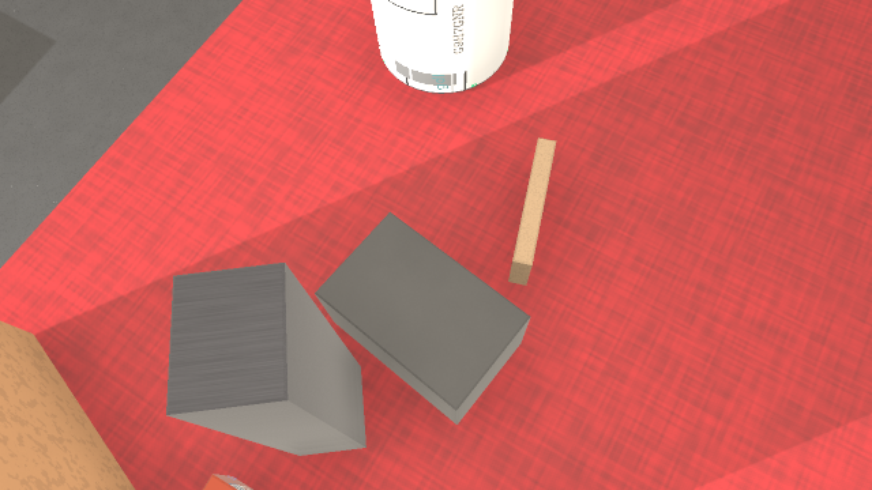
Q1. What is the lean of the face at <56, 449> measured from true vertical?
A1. 0°.

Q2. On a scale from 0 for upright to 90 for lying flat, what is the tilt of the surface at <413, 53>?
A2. 0°.

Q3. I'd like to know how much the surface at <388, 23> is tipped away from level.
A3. 89°.

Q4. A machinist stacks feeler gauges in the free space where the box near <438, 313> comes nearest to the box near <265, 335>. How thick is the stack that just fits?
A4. 8 mm.

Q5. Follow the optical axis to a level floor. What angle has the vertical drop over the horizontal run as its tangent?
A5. 67°.

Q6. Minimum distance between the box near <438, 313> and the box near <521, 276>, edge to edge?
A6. 21 mm.

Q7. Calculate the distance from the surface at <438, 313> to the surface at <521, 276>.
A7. 59 mm.

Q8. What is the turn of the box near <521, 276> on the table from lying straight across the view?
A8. 76°.

